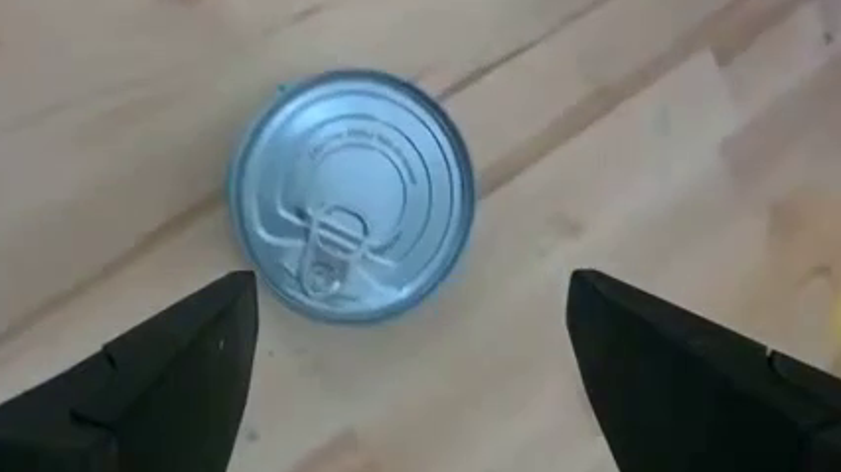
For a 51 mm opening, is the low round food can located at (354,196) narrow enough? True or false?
false
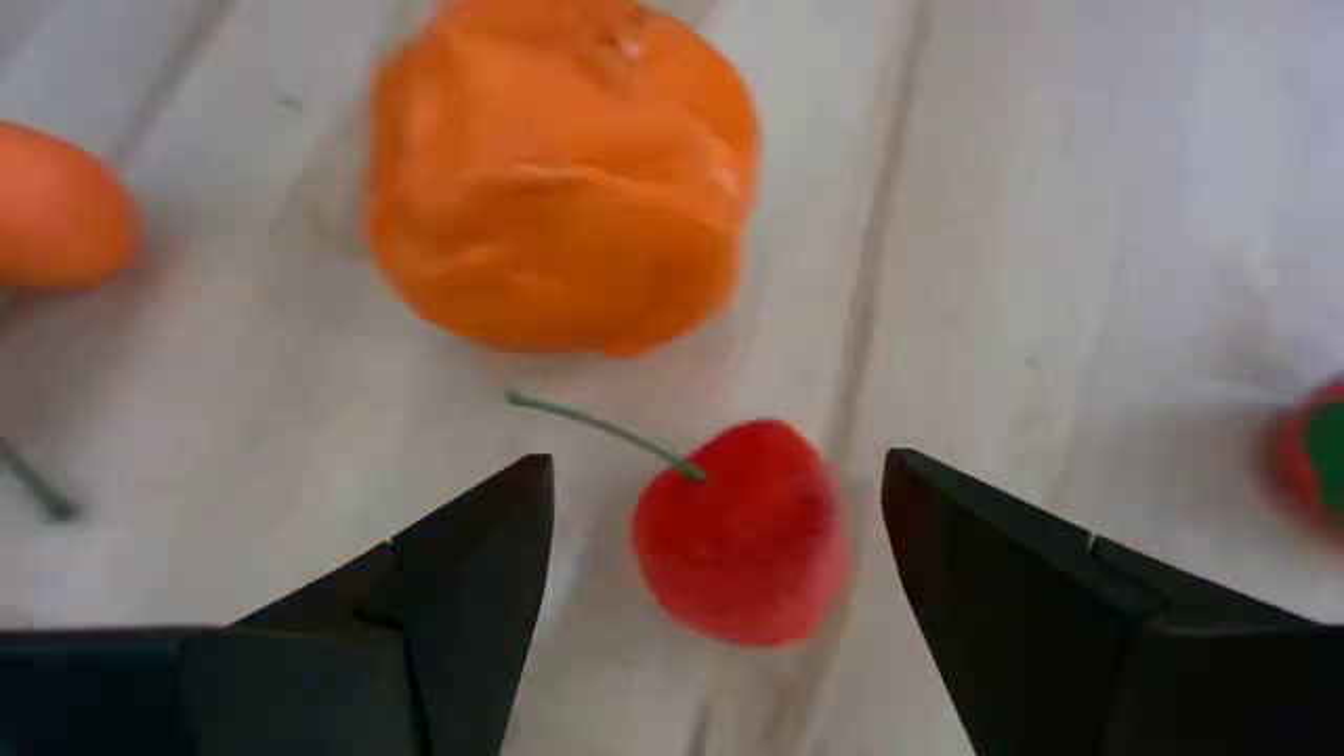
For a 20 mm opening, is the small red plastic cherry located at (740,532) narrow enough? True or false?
false
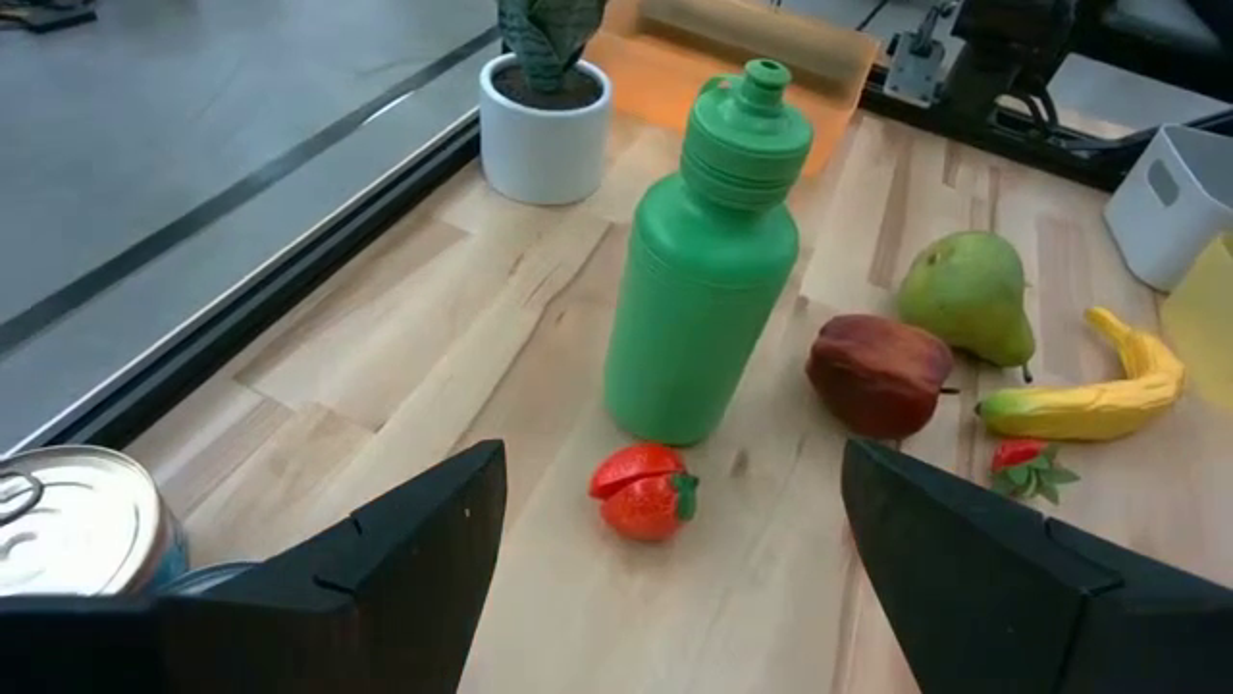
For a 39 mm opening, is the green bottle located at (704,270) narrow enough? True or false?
false
